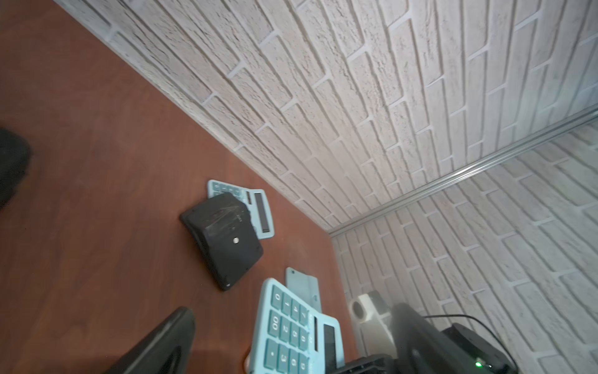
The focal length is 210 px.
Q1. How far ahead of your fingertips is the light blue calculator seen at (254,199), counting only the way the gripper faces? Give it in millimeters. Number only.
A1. 377

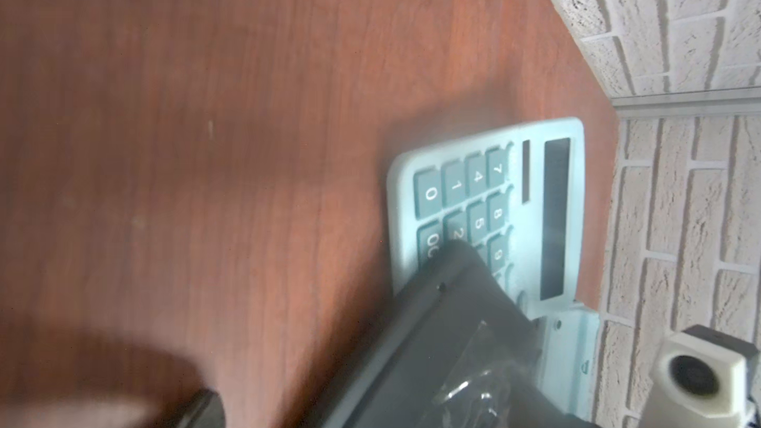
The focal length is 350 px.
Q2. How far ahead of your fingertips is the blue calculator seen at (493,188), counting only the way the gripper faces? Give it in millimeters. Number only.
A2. 105

